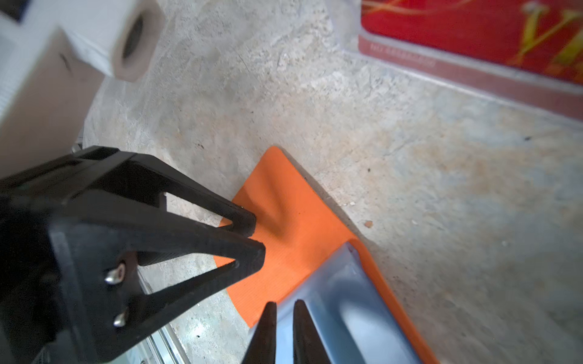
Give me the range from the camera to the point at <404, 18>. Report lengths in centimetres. 7.4
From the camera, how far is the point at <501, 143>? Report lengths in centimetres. 7.4
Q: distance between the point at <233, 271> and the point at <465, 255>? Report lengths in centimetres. 10.1
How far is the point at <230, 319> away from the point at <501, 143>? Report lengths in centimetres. 18.8
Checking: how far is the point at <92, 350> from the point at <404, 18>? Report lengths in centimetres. 16.3
